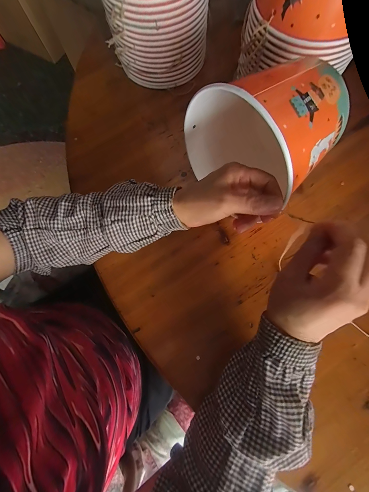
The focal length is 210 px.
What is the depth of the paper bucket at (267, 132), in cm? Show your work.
Edge pixels: (183, 124), (347, 124)
True size ≈ 20.8 cm
Size in pixels = 347 − 183 = 164 px
Distance from the camera = focal length × true size ÷ size in pixels = 210 × 20.8 ÷ 164 = 26.6 cm
